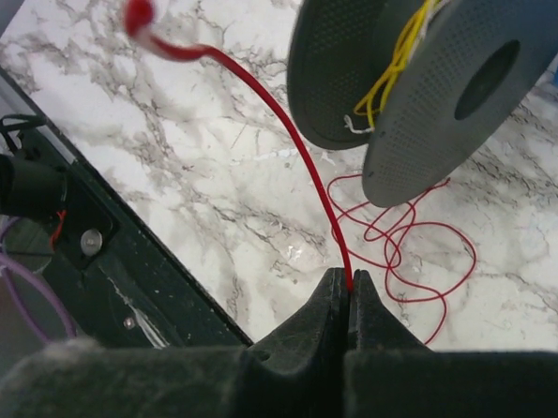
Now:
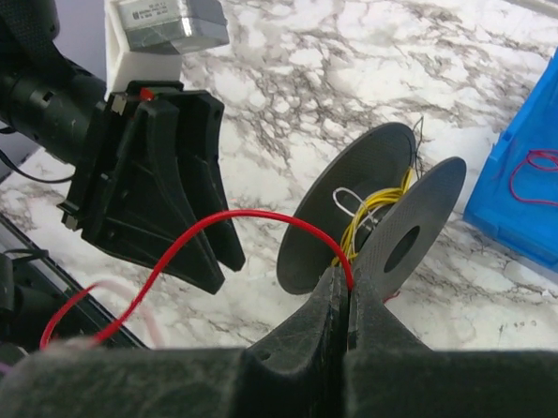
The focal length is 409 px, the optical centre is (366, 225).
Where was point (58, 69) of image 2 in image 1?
moved
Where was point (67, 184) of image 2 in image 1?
[62, 35]
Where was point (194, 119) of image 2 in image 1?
out of view
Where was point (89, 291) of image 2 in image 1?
[95, 165]
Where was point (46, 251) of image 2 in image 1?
[46, 117]
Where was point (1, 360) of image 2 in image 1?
[22, 233]
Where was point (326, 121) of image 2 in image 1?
out of view
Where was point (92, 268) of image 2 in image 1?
[95, 139]
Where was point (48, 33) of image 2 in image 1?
moved
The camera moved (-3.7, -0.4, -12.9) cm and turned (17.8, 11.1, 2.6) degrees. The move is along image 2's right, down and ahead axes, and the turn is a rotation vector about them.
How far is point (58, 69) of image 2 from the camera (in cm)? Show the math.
Match in image 1: it moved, so can't triangulate
Estimated depth ≈ 24.0 cm
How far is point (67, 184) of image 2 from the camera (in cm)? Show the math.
Match in image 1: (62, 35)
Lens distortion: small
Without the rotation = (62, 35) rotated by (-17.8, -11.1, -2.6) degrees = (-51, 171)
Parallax in x = -51 − 67 = -118 px
Pixels from centre = -51 − 366 = -417 px
Depth = (focal length × move right − pixels from centre × move ahead) / parallax = (409 × (-3.7) − (-417) × (-12.9)) / (-118) = (-1513.3 − 5379.3) / (-118) = -6892.6 / (-118) = 58.4 cm
